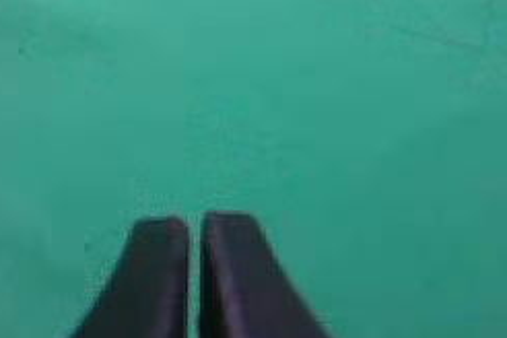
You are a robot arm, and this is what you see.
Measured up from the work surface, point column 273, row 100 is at 0 centimetres.
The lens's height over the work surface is 31 centimetres.
